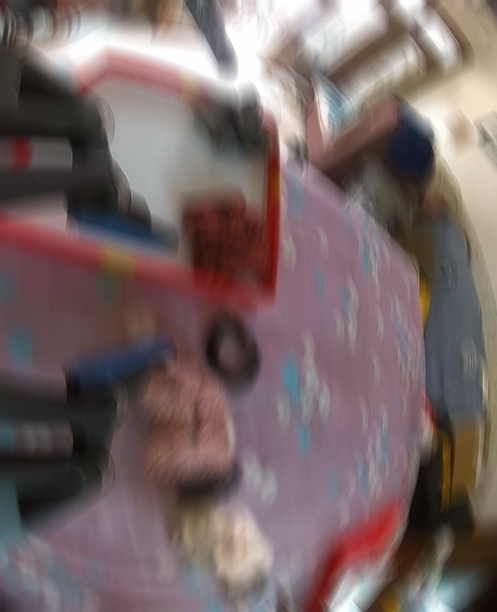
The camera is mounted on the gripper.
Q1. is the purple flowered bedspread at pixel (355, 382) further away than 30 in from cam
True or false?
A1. False

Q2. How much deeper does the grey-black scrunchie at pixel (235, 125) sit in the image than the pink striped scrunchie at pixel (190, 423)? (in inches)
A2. 2.8 in

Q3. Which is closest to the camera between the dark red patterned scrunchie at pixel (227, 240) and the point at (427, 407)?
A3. The dark red patterned scrunchie at pixel (227, 240)

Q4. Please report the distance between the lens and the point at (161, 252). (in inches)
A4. 7.9 in

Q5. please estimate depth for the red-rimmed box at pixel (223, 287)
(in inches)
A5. 8.0 in

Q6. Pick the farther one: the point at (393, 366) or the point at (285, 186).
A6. The point at (393, 366)

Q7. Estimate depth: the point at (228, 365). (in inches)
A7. 8.7 in

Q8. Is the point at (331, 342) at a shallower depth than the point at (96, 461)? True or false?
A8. False

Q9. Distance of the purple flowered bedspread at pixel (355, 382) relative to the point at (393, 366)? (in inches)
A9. 5.5 in

